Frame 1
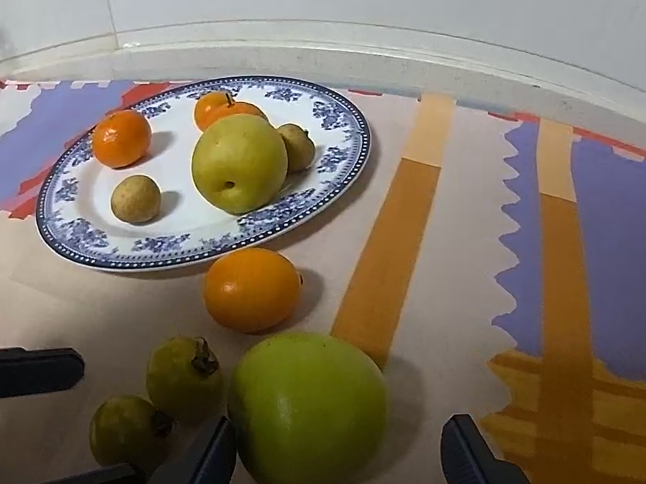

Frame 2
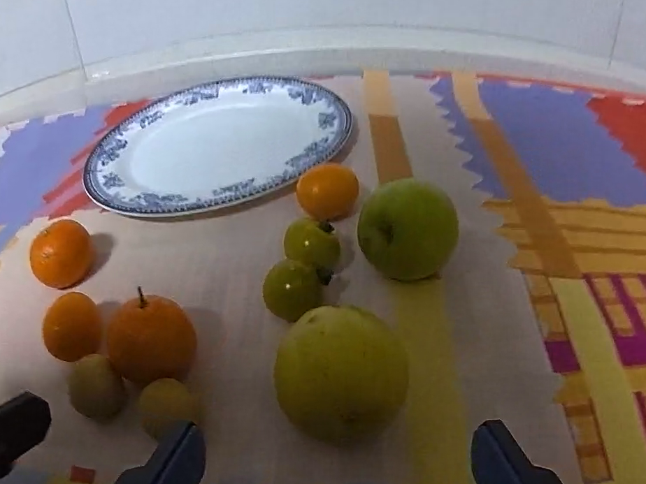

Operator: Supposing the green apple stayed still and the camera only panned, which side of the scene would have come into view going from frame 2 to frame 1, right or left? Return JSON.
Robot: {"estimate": "right"}
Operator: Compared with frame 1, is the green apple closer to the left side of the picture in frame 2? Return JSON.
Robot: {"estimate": "no"}
